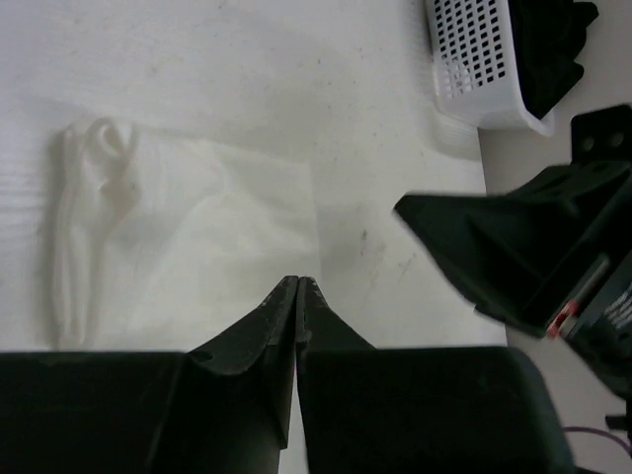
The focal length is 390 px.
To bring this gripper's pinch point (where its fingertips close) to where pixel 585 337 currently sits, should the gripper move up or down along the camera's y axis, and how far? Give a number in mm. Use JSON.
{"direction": "down", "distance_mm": 36}

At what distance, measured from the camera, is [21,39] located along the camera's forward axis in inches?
6.84

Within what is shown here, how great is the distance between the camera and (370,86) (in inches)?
15.59

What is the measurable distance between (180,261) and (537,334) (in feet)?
0.63

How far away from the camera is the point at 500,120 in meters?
0.53

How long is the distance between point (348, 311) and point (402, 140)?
8.48 inches

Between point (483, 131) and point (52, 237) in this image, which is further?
point (483, 131)

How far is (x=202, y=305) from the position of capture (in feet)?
0.76

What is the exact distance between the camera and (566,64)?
55.3 cm

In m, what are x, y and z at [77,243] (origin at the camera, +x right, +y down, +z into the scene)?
(-0.111, 0.000, 0.183)

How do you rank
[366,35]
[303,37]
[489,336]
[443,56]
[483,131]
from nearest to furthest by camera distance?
[303,37] → [366,35] → [443,56] → [489,336] → [483,131]

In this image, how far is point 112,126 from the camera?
0.655ft

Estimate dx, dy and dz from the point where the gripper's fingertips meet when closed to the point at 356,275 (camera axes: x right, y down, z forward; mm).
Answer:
(48, 13, 199)

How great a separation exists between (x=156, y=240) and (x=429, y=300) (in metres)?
0.33

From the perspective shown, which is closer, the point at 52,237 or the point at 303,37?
the point at 52,237

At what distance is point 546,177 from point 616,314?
0.08 m

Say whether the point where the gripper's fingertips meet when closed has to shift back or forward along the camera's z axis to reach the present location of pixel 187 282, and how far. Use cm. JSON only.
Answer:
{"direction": "forward", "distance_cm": 7.4}

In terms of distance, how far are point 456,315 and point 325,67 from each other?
34.9 cm

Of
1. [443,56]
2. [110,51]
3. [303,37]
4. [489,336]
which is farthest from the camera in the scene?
[489,336]

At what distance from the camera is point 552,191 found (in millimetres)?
204

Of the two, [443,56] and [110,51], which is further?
[443,56]

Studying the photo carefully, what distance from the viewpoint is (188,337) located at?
222 mm

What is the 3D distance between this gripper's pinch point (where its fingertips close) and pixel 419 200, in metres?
0.08

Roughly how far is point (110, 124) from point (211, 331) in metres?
0.13

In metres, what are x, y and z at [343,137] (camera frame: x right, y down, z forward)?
(0.031, -0.096, 0.351)

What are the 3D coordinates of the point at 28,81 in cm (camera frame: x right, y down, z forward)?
(-12.8, -7.4, 17.4)

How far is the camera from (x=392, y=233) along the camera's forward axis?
1.313 ft
